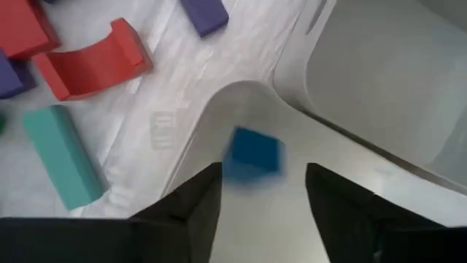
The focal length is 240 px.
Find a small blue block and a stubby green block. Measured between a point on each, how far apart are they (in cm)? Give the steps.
Small blue block: at (252, 163), depth: about 16.6 cm
Stubby green block: at (47, 123), depth: about 16.2 cm
Difference across the image: about 14.5 cm
Depth difference = 16.6 - 16.2 = 0.4 cm
Distance = sqrt(difference across the image^2 + depth difference^2) = sqrt(14.5^2 + 0.4^2) = 14.5 cm
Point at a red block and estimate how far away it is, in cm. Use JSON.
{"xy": [28, 36], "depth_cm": 15.1}
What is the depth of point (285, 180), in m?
0.209
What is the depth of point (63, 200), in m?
0.173
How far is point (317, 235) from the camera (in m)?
0.223
